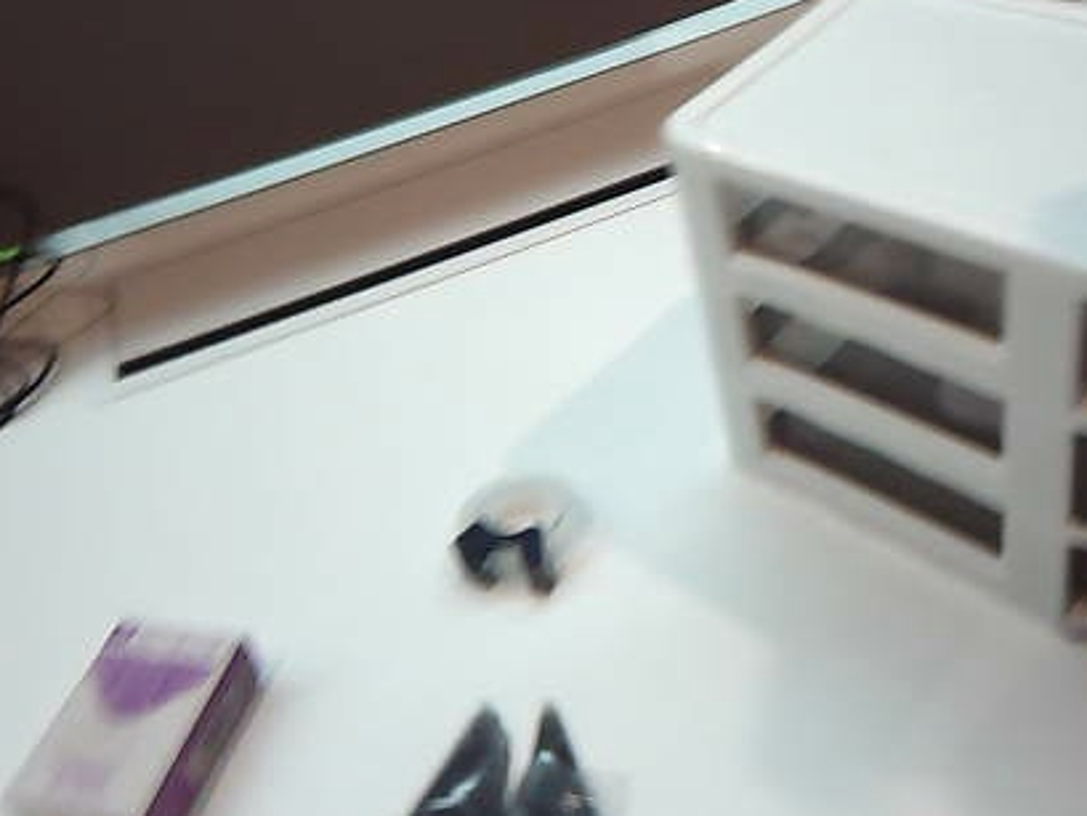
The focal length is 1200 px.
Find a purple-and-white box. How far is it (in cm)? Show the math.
Location: (115, 780)
Opposite edges: (72, 694), (212, 776)
Size in the image = sqrt((212 - 72)^2 + (776 - 694)^2) = 162 px
Real size: about 5.7 cm
Depth = focal length * real size / size in the image = 1200 * 5.7 / 162 = 42.2 cm
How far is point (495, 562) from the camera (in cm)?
45.7
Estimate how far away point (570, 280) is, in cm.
60.8
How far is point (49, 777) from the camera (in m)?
0.398
